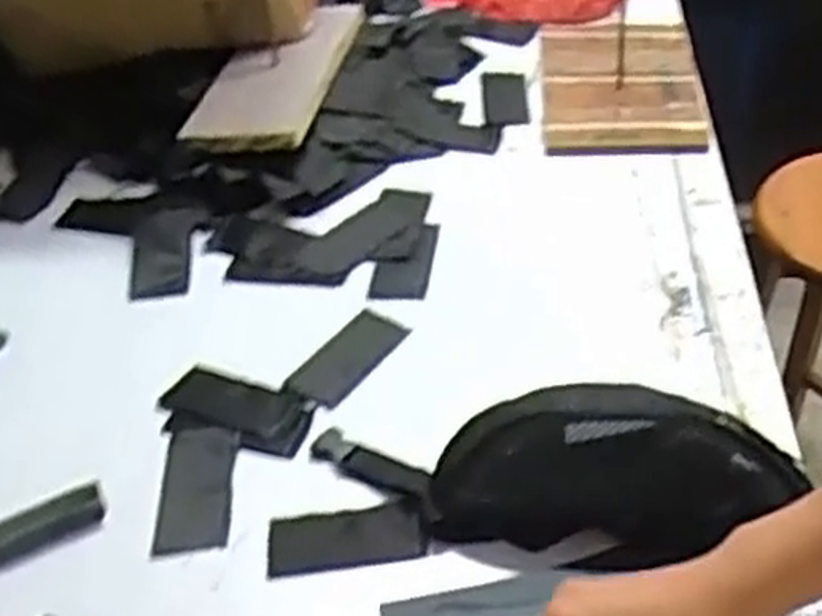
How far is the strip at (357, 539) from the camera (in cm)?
83.8
